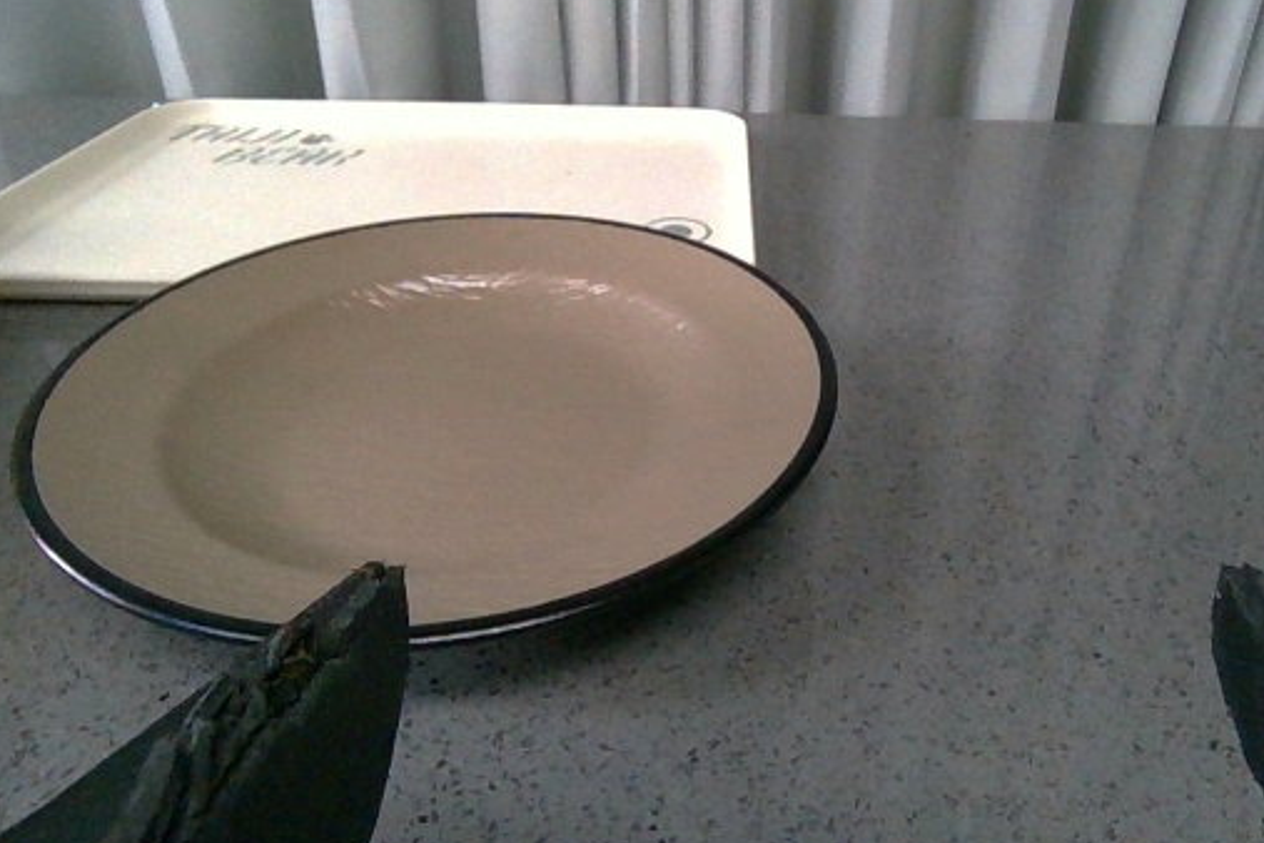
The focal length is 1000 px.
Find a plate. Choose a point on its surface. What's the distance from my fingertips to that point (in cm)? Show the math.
Where the fingertips would meet: at (787, 594), depth ≈ 10.0 cm
Plate: at (527, 410), depth ≈ 33.4 cm
Ahead = object depth − fingertip depth = 33.4 − 10.0 = 23.4 cm
Right of the fingertips ≈ -6.9 cm
Down from the fingertips ≈ -0.9 cm
Distance = √(ahead² + right² + down²) = √(23.4² + (-6.9)² + (-0.9)²) = 24.4 cm
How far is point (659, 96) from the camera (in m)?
0.705
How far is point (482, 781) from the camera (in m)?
0.226
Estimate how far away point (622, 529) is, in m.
0.246
